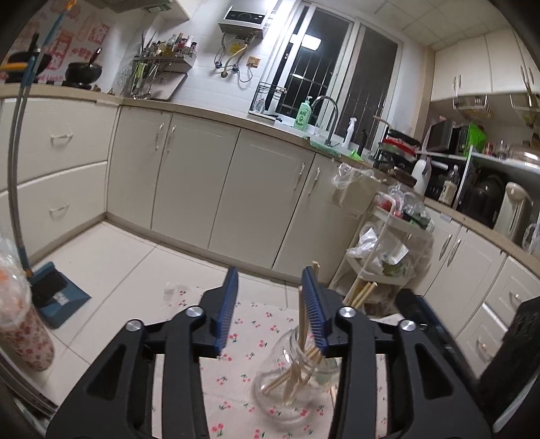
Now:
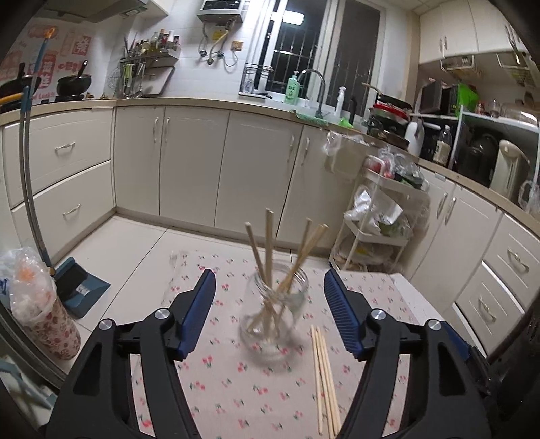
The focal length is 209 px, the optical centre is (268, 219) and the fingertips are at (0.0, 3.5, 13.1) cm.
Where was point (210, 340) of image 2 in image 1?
[219, 404]
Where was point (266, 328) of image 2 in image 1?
[288, 392]
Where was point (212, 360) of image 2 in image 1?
[223, 428]
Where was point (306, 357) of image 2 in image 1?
[326, 418]
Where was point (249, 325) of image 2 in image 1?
[266, 386]
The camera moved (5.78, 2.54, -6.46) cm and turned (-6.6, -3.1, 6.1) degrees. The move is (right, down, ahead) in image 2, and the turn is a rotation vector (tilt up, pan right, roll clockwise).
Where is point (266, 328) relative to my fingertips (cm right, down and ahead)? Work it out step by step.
In image 1: (288, 392)
Lens distortion: too large to triangulate
Depth ≈ 26.9 cm
Right of the camera ≈ -0.2 cm
Down from the camera ≈ 15.5 cm
Offset = (right, down, depth) − fingertips = (-0.2, 15.5, 26.9) − (0.0, 3.5, 13.1) = (-0.2, 12.0, 13.8) cm
Is that point where the fingertips would close? no
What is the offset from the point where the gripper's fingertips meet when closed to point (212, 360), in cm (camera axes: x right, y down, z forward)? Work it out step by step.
In image 1: (223, 428)
Lens distortion: too large to triangulate
Depth ≈ 22.7 cm
Right of the camera ≈ -7.6 cm
Down from the camera ≈ 19.1 cm
Offset = (right, down, depth) − fingertips = (-7.6, 19.1, 22.7) − (0.0, 3.5, 13.1) = (-7.6, 15.6, 9.6) cm
Is that point where the fingertips would close? no
